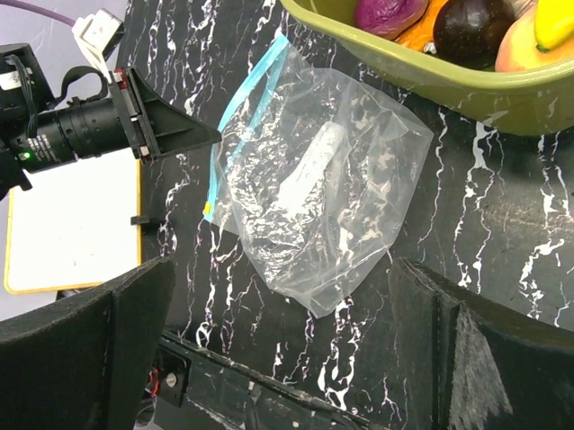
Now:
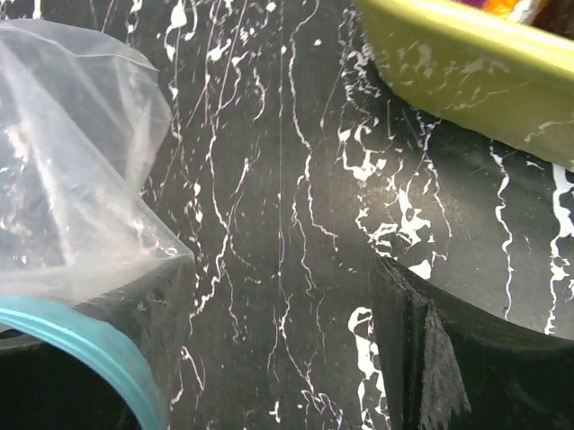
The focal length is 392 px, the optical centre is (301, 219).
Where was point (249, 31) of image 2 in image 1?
[313, 42]
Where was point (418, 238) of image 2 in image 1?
[386, 167]
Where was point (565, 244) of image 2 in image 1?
[477, 173]
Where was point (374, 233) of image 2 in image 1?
[361, 163]
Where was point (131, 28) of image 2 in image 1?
[254, 42]
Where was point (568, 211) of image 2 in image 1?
[482, 151]
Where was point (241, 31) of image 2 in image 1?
[309, 41]
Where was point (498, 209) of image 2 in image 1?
[438, 148]
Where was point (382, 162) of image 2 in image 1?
[373, 118]
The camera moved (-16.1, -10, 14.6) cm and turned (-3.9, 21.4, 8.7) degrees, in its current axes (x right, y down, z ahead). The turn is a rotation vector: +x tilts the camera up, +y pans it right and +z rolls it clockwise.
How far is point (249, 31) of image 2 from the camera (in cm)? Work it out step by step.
Match in image 1: (313, 42)
Lens distortion: small
Without the rotation = (313, 42) rotated by (3.9, -21.4, -8.7) degrees = (126, 6)
Disparity in x = 126 − 249 = -123 px
Pixels from centre = 126 − 301 = -175 px
Depth = (focal length × move right − pixels from centre × move ahead) ÷ disparity = (392 × (-16.1) − (-175) × 14.6) ÷ (-123) = (-6311.2 − (-2555)) ÷ (-123) = -3756.2 ÷ (-123) = 30.5 cm
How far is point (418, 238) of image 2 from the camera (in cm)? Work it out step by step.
Match in image 1: (386, 167)
Lens distortion: small
Without the rotation = (386, 167) rotated by (3.9, -21.4, -8.7) degrees = (227, 139)
Disparity in x = 227 − 418 = -191 px
Pixels from centre = 227 − 301 = -74 px
Depth = (focal length × move right − pixels from centre × move ahead) ÷ disparity = (392 × (-16.1) − (-74) × 14.6) ÷ (-191) = (-6311.2 − (-1080.4)) ÷ (-191) = -5230.8 ÷ (-191) = 27.4 cm
